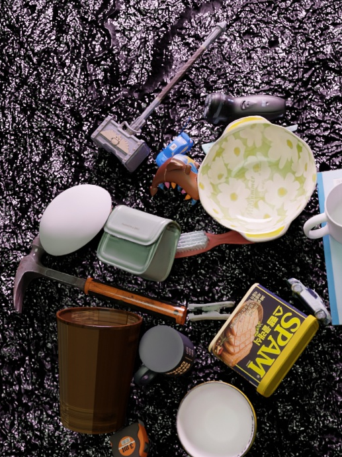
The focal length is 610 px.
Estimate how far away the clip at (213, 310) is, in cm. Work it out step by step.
Opposite edges: (186, 306), (234, 304)
Actual size across the view ≈ 7.7 cm
Apparent size = √((234 − 186)² + (306 − 304)²) = 48 px
Depth = focal length × actual size / apparent size = 610 × 7.7 / 48 = 97.9 cm
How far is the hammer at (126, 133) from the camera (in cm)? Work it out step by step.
Opposite edges: (226, 23), (110, 152)
Actual size across the view ≈ 31.7 cm
Apparent size = √((226 − 110)² + (152 − 23)²) = 173 px
Depth = focal length × actual size / apparent size = 610 × 31.7 / 173 = 111.8 cm
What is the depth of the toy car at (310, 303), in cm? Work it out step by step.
Opposite edges: (290, 278), (330, 322)
Actual size across the view ≈ 9.1 cm
Apparent size = √((330 − 290)² + (322 − 278)²) = 59 px
Depth = focal length × actual size / apparent size = 610 × 9.1 / 59 = 94.1 cm
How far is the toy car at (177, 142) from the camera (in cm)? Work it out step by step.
Opposite edges: (192, 120), (155, 162)
Actual size across the view ≈ 9.7 cm
Apparent size = √((192 − 155)² + (162 − 120)²) = 56 px
Depth = focal length × actual size / apparent size = 610 × 9.7 / 56 = 105.7 cm
